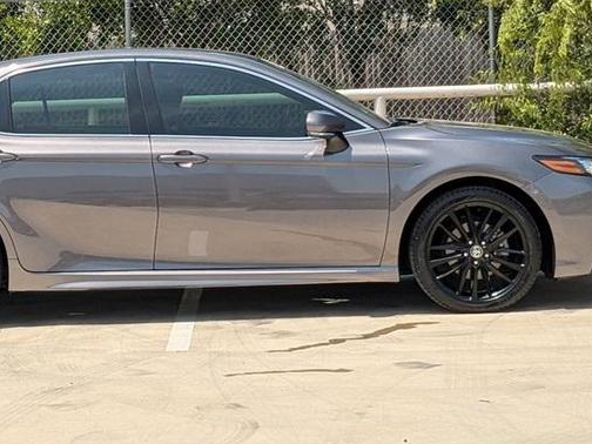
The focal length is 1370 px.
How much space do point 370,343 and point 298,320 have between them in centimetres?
77

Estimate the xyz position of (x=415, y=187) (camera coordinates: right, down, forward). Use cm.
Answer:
(67, -20, 780)

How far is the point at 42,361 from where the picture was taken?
7.12 metres

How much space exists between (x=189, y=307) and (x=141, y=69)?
4.99 feet

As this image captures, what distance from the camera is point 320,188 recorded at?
7763mm

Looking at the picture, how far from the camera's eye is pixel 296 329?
306 inches

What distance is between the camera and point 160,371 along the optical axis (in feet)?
22.4

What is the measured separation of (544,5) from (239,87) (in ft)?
16.5

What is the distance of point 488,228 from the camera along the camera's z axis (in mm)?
7932

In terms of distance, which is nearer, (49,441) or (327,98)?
(49,441)

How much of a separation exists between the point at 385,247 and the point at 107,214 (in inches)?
62.9

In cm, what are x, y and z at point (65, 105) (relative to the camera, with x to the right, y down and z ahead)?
(-135, -68, 793)

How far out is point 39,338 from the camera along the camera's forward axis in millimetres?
7662

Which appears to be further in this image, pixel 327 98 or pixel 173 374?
pixel 327 98

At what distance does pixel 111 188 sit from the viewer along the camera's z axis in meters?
7.72

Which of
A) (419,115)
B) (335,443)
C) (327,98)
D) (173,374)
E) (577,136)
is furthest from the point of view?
(419,115)

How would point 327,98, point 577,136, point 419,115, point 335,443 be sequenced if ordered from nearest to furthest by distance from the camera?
point 335,443
point 327,98
point 577,136
point 419,115

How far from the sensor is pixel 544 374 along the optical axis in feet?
21.8

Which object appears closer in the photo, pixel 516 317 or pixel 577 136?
pixel 516 317

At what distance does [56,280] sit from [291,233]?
137 centimetres

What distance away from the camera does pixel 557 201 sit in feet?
25.9

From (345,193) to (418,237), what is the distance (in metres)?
0.50

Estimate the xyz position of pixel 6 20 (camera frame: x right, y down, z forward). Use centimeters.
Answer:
(-290, -202, 1355)
